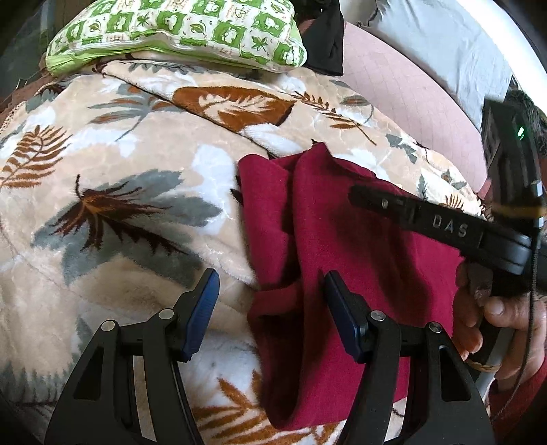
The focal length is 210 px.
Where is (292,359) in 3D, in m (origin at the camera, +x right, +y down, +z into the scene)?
(0.014, 0.086, 0.114)

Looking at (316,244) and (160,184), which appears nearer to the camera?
(316,244)

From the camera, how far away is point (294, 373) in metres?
0.109

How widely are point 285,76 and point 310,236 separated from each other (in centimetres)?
35.5

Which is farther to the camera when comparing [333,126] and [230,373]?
[333,126]

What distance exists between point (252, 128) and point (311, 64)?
259 millimetres

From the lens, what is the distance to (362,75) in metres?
0.333

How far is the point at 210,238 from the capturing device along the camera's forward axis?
0.144 meters

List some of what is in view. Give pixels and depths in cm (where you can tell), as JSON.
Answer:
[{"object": "leaf-patterned blanket", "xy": [113, 191], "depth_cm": 14.0}, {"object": "green checked pillow", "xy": [178, 30]}]

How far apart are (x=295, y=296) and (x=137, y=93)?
0.302m

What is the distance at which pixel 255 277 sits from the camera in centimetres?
14.5

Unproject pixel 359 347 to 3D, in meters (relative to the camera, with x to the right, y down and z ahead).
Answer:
(0.033, 0.046, 0.064)

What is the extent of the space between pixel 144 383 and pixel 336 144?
336 mm

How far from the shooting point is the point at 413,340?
0.062 metres

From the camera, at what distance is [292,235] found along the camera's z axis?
5.76 inches

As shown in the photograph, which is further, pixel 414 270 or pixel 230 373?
pixel 414 270

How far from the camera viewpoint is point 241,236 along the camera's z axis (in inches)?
6.32

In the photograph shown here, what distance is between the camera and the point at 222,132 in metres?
0.209
